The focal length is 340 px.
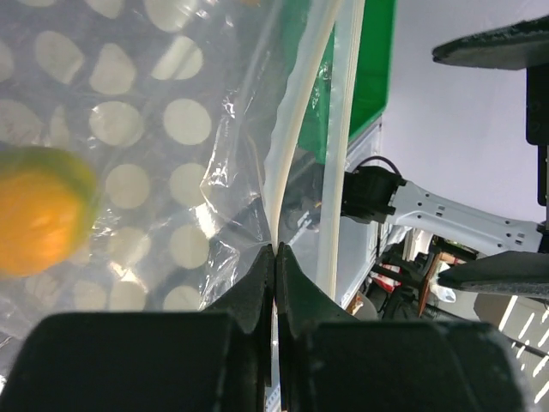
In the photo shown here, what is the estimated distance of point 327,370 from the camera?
32 mm

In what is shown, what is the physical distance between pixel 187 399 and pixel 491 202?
0.889 meters

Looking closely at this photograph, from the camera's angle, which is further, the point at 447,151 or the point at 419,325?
the point at 447,151

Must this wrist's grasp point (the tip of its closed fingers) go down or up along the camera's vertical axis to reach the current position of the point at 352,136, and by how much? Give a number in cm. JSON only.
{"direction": "up", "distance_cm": 13.3}

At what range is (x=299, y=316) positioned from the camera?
0.077m

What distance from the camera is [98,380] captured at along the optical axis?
0.102 feet

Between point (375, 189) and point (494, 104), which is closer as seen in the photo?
point (375, 189)

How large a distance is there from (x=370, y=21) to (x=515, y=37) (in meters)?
0.503

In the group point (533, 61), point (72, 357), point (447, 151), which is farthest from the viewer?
point (447, 151)

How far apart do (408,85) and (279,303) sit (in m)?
0.742

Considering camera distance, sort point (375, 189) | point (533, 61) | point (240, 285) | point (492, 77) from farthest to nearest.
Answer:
point (492, 77)
point (375, 189)
point (533, 61)
point (240, 285)

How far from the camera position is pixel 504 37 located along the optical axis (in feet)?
0.402

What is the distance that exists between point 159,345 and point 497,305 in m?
1.268

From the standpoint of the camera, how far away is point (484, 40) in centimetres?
12.3

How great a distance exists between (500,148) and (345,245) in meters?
0.393

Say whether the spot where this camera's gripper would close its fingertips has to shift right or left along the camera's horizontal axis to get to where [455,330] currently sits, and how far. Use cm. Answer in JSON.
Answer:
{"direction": "right", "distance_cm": 2.0}

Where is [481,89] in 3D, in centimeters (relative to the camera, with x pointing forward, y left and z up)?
(64.1, -38.9, 22.7)

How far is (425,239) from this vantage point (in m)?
1.380

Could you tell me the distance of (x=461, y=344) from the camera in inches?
1.32

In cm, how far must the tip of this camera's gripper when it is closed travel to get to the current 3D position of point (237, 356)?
10.6

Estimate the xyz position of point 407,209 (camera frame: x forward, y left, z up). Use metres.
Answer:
(0.494, -0.189, -0.003)

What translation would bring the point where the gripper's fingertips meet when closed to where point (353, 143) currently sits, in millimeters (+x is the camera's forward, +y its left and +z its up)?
(549, -156, 151)

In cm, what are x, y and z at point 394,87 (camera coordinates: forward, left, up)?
(73.5, -25.2, 26.3)

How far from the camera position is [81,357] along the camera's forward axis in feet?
0.106

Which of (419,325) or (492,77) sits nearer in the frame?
(419,325)

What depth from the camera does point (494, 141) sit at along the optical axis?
2.245ft

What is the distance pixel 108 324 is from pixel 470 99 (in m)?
0.778
